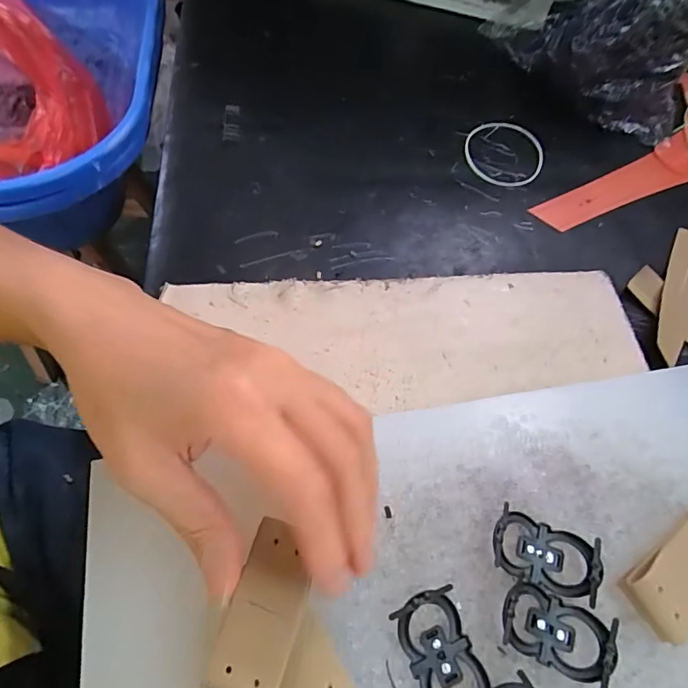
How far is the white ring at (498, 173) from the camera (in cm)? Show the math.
Opposite edges: (463, 154), (544, 154)
True size ~ 6.9 cm
Size in the image = 544 - 463 = 81 px
Focal length ~ 480 px
Depth = focal length * true size / size in the image = 480 * 6.9 / 81 = 40.9 cm
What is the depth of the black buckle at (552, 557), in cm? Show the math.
Opposite edges: (493, 533), (603, 577)
True size ~ 5.3 cm
Size in the image = sqrt((603 - 493)**2 + (577 - 533)**2) = 118 px
Depth = focal length * true size / size in the image = 480 * 5.3 / 118 = 21.6 cm
